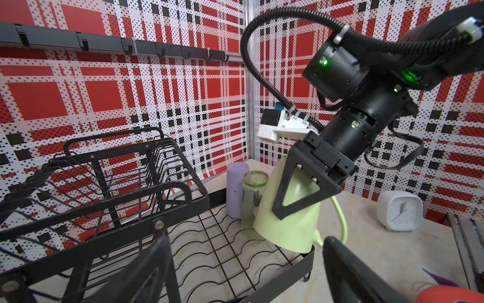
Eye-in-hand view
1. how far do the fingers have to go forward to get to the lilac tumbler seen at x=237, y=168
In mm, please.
roughly 325 mm
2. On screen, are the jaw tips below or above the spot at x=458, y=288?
above
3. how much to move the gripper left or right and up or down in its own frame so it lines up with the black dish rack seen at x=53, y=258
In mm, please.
left 144 mm and down 37 mm
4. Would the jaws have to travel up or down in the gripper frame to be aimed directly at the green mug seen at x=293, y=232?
down
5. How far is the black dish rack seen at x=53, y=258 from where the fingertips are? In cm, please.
roughly 15.0 cm
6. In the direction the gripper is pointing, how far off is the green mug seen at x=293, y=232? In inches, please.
roughly 3.2 in
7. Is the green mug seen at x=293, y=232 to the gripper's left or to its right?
right
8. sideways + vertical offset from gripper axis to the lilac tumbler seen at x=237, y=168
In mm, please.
left 18 mm and down 161 mm
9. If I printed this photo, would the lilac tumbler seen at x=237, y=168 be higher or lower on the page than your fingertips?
higher
